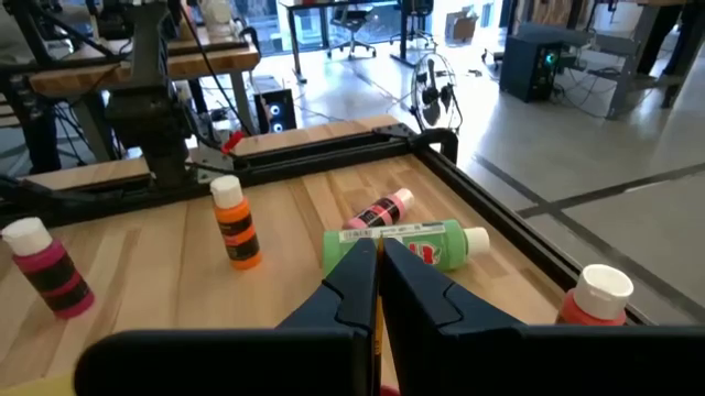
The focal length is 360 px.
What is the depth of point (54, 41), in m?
1.351
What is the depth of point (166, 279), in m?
0.371
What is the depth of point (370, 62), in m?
4.397
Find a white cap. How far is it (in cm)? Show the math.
Pixel: (603, 290)
Opposite edges: (590, 315), (613, 269)
Apparent size = √((613 - 590)² + (315 - 269)²) = 51 px
Actual size ≈ 3.2 cm
Depth = focal length × actual size / apparent size = 360 × 3.2 / 51 = 22.6 cm
